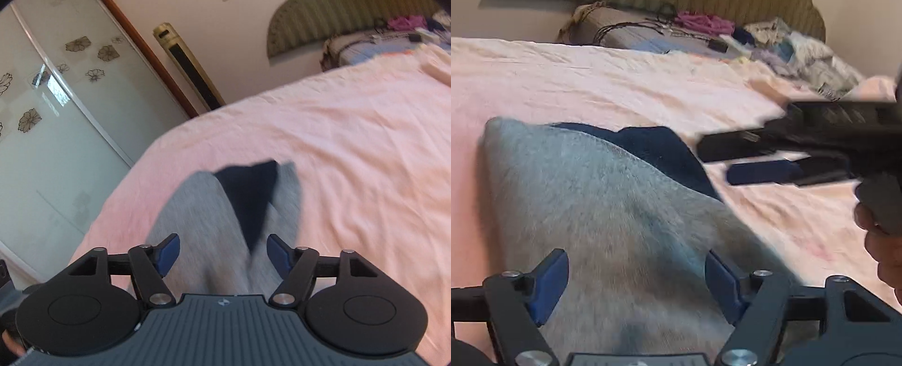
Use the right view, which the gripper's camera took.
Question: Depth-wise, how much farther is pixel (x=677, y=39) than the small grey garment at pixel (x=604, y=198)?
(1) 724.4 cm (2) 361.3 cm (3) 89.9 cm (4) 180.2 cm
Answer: 3

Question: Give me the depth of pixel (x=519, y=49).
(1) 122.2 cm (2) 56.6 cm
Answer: 2

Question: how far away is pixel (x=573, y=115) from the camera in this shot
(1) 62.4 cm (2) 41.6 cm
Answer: 2

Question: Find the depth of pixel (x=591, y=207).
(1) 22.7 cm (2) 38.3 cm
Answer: 1

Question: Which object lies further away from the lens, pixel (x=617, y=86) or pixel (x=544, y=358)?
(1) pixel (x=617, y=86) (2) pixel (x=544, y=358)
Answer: 1

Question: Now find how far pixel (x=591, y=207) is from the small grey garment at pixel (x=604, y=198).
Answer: 1.4 cm

